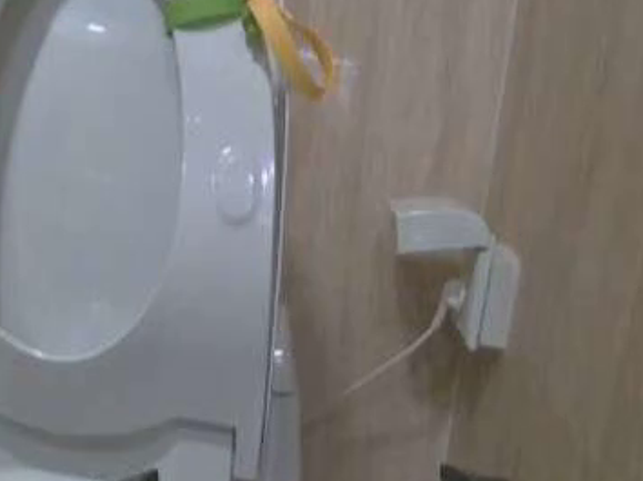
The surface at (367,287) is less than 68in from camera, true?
Yes.
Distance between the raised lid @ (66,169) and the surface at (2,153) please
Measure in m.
0.059m.
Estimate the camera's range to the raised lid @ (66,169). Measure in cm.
55.6cm.
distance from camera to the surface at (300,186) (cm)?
87.9cm.
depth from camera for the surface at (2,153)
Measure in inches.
21.4in.
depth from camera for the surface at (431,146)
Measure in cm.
89.1cm.
